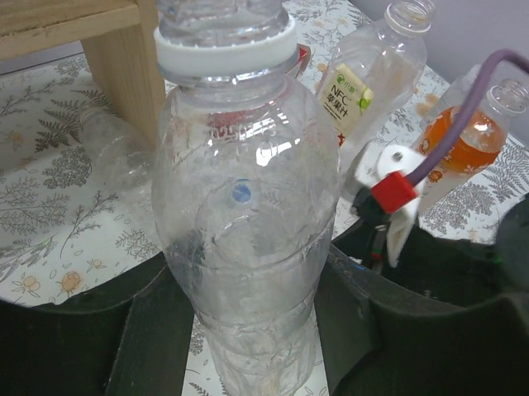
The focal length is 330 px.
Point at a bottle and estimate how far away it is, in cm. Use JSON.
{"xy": [245, 185], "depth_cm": 7.6}
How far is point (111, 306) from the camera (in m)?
0.067
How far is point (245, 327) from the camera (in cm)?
9.8
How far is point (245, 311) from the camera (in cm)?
9.2
